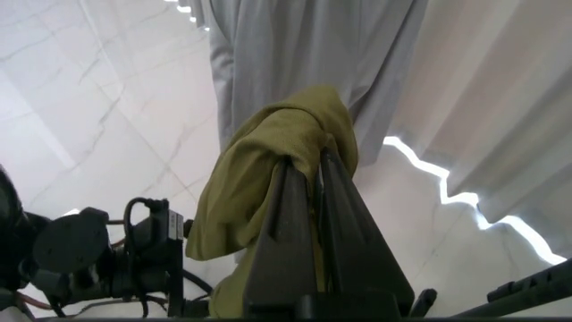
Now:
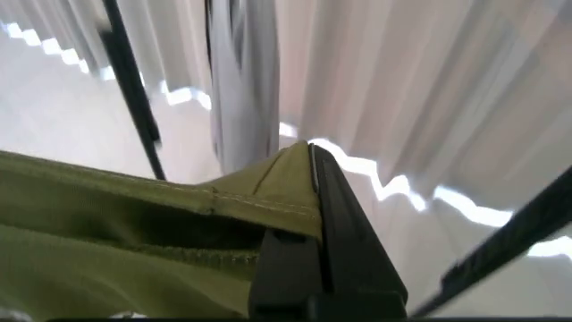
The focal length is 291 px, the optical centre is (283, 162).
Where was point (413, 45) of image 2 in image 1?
[530, 52]
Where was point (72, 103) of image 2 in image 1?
[176, 49]
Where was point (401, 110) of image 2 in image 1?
[493, 121]
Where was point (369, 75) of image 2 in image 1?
[467, 76]
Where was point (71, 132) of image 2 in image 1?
[171, 74]
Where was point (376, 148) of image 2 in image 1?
[452, 155]
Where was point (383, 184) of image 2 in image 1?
[450, 194]
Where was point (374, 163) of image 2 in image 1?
[447, 172]
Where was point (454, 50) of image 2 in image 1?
out of view
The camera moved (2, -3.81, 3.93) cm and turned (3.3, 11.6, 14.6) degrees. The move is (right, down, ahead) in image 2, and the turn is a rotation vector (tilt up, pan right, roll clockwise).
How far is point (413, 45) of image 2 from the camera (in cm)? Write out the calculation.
Same point in image 1: (530, 52)
Lens distortion: small
With the camera's turn undone = (530, 52) rotated by (-3.3, -11.6, -14.6) degrees = (412, 39)
Disparity in y = 39 - 45 = -6 px, too small to triangulate
Depth by eye ≈ 88.0 cm
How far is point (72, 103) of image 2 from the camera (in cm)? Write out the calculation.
Same point in image 1: (176, 49)
Lens distortion: small
With the camera's turn undone = (176, 49) rotated by (-3.3, -11.6, -14.6) degrees = (80, 97)
Disparity in x = 80 - 72 = 8 px, too small to triangulate
Depth by eye ≈ 146.8 cm
